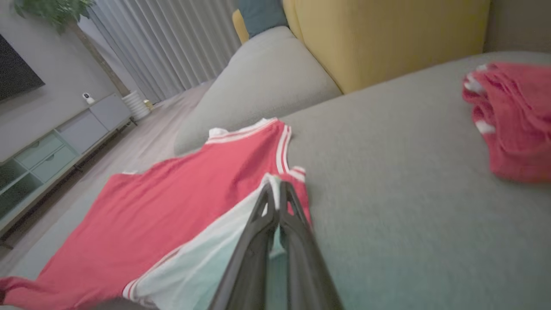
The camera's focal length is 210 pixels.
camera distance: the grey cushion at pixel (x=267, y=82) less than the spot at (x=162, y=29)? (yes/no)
Yes.

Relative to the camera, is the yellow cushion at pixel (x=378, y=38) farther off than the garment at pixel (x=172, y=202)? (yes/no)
Yes.

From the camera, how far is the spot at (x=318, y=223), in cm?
Approximately 19.8 cm.

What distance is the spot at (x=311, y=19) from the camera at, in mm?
Approximately 783 mm.

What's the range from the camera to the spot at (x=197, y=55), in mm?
Approximately 3278 mm.

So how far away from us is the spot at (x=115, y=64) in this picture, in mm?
Approximately 3162 mm.

